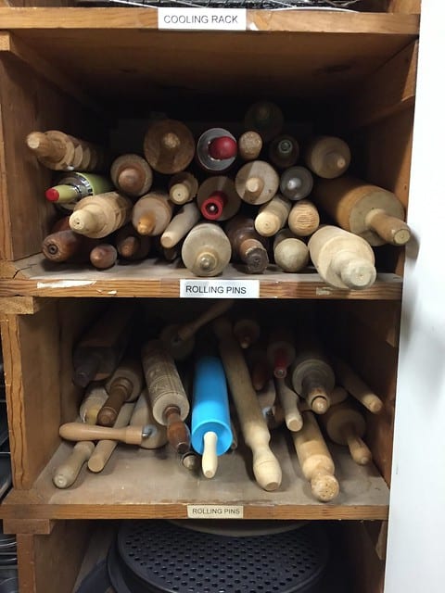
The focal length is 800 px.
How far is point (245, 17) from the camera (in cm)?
95.2
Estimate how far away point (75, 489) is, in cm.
108.5
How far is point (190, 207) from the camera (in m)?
1.140
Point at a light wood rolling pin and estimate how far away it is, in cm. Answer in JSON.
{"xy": [247, 409], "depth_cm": 115.8}
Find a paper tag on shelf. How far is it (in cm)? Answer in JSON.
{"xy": [202, 18], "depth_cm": 95.2}
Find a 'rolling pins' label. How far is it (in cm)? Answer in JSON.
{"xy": [219, 288], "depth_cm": 101.7}
